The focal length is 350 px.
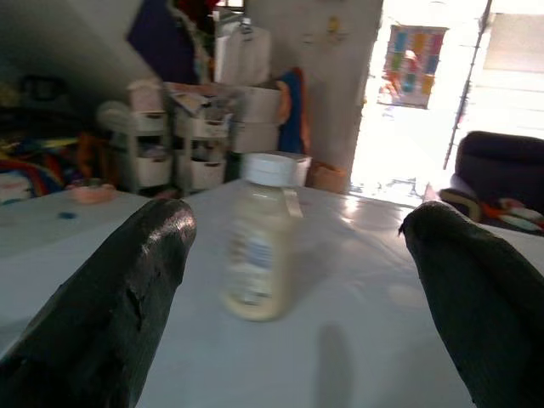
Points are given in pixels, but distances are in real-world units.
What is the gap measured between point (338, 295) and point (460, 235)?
0.275m

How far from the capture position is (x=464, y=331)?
0.245 feet

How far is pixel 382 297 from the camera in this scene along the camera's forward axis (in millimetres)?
345

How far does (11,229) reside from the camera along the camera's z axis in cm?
92.8

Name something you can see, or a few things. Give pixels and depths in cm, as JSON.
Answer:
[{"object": "bottle", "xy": [259, 239], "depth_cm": 25.7}]

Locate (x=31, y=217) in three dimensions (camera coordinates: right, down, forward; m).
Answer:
(-0.723, 0.050, 1.021)

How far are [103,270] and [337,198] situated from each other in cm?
66.1

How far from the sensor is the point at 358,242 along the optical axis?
1.580ft

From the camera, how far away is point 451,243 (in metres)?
0.079

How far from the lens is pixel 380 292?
13.94 inches

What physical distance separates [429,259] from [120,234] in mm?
76

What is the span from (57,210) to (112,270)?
1221 millimetres

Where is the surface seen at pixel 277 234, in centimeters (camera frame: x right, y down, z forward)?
(0.3, 2.5, 25.3)

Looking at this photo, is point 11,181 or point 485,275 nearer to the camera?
point 485,275

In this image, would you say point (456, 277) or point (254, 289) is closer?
point (456, 277)

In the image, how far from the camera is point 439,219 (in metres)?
0.089

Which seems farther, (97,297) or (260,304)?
(260,304)

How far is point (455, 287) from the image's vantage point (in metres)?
0.077
